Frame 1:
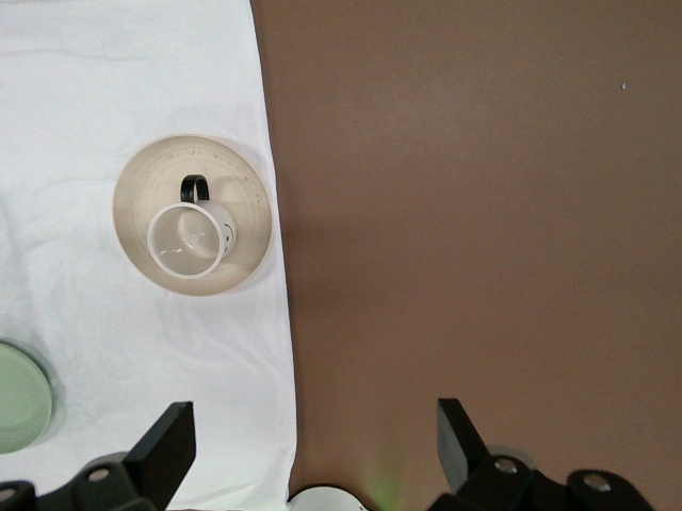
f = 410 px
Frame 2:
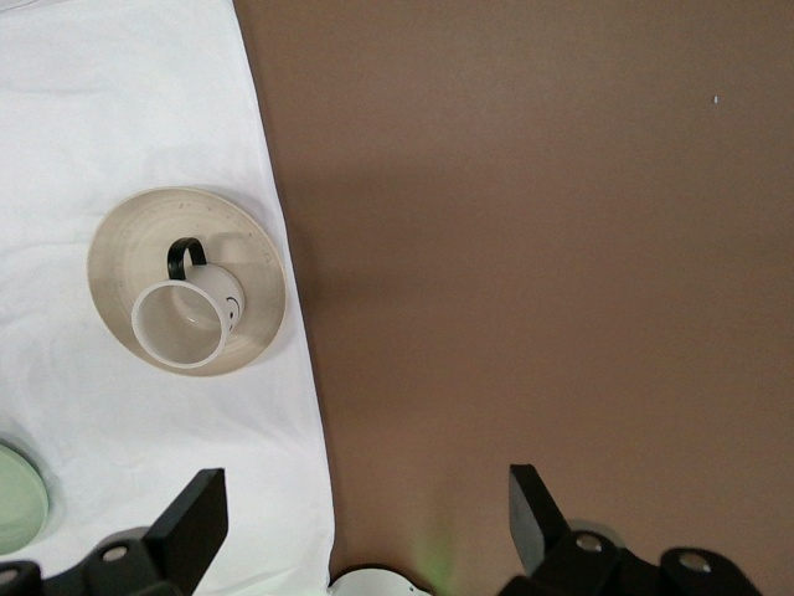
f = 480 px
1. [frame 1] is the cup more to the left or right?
left
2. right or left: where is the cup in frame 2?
left
